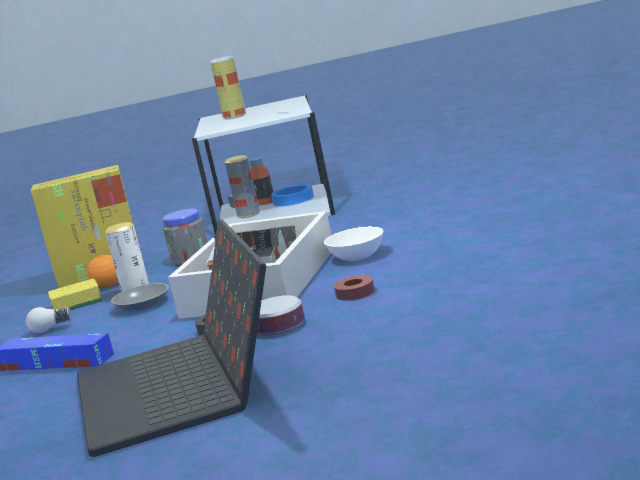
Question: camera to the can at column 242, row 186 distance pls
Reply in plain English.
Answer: The can at column 242, row 186 sits about 2.28m away.

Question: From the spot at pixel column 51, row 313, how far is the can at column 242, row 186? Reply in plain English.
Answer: About 0.62m apart.

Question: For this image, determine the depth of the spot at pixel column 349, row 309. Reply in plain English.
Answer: 1.60m from the camera.

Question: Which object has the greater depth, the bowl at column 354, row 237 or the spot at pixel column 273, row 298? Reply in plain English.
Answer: The bowl at column 354, row 237, by depth.

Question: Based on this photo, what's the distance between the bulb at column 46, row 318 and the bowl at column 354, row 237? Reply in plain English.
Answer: Estimated: 0.57m.

